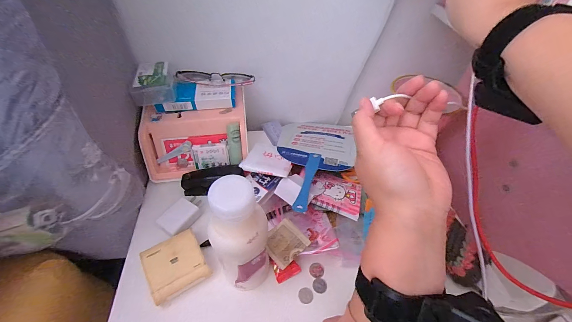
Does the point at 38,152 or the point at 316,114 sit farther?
the point at 316,114

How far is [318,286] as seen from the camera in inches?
13.30

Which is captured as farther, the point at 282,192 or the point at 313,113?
the point at 313,113

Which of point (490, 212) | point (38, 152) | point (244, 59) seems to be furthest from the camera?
point (244, 59)

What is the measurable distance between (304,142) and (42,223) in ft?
1.257

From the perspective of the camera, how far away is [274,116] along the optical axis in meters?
0.561

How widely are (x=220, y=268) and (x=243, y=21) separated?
44.8 centimetres

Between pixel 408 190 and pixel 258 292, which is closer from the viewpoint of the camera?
pixel 408 190

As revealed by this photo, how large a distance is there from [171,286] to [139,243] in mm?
98

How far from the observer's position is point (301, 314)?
31.7 cm

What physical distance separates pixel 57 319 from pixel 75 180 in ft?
0.850

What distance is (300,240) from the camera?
34.3 centimetres

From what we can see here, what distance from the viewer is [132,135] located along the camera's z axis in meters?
0.392

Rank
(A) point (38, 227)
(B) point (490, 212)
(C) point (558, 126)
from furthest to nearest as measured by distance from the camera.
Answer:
1. (B) point (490, 212)
2. (A) point (38, 227)
3. (C) point (558, 126)

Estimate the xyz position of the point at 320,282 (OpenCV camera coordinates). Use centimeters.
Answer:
(4.6, 16.2, 34.1)

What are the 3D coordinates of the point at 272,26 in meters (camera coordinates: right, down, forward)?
(-0.026, -0.258, 0.491)

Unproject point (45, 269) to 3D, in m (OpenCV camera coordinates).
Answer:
(-0.342, 0.154, 0.363)

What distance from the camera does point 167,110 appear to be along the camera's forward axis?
0.429 metres

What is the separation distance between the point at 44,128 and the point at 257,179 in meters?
0.253

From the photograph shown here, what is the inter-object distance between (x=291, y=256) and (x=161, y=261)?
0.540 feet

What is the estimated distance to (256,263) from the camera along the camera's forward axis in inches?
11.14

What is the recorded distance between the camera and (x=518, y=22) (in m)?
0.205

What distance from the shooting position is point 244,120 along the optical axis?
430mm
